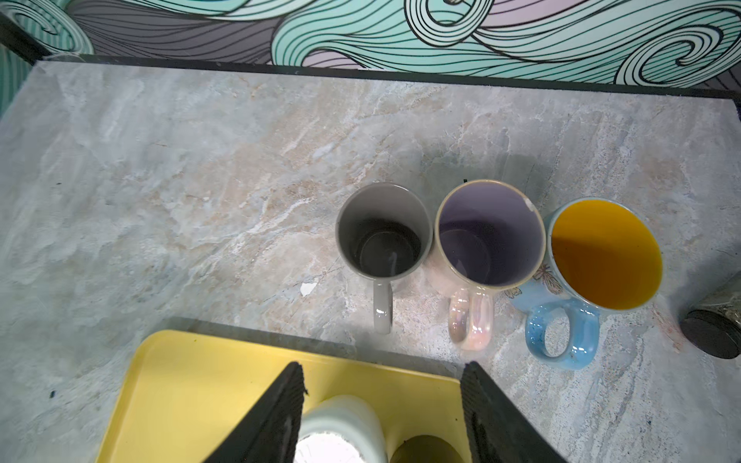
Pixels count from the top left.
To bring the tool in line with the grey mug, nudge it right.
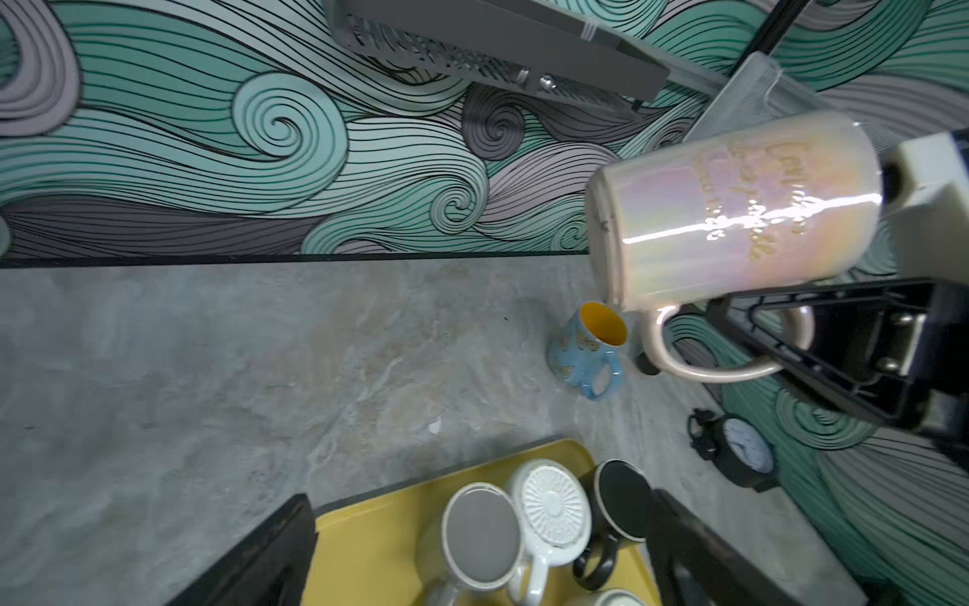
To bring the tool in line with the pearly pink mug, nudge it right.
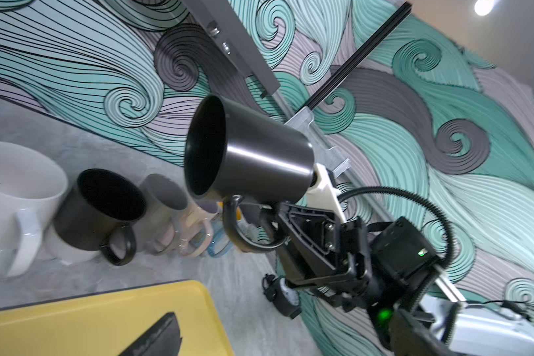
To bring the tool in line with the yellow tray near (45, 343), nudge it left.
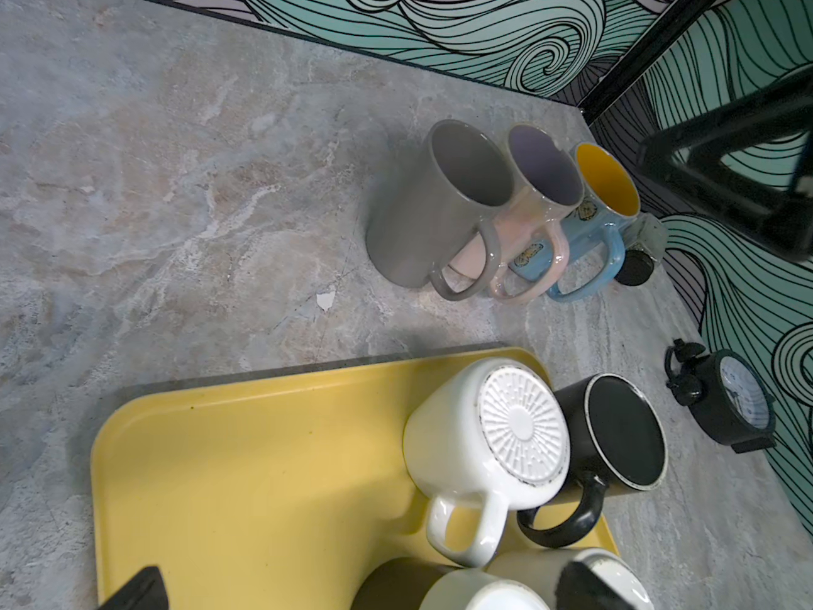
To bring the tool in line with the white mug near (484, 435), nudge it right.
